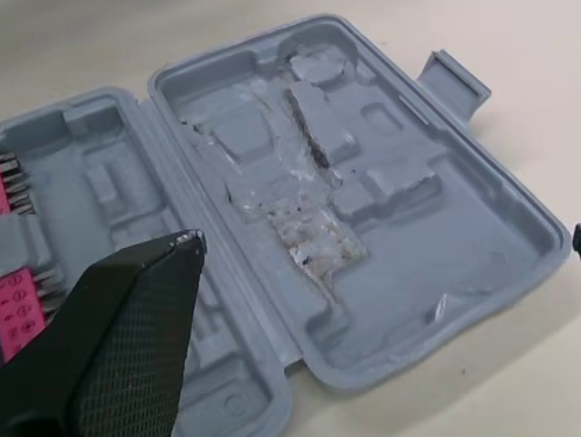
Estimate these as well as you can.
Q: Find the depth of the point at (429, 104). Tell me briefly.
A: Roughly 10.7 in from the viewpoint.
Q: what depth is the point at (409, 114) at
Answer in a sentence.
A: The point at (409, 114) sits about 10.9 in away.
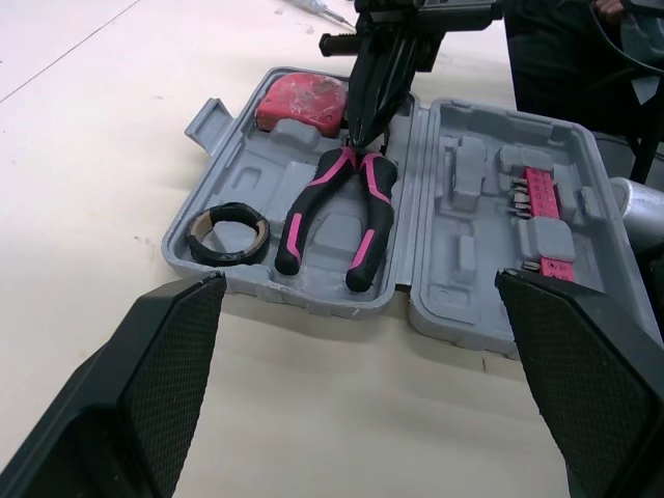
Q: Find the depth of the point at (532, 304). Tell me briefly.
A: Roughly 3.4 in from the viewpoint.
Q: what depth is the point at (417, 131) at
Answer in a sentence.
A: The point at (417, 131) sits about 11.2 in away.
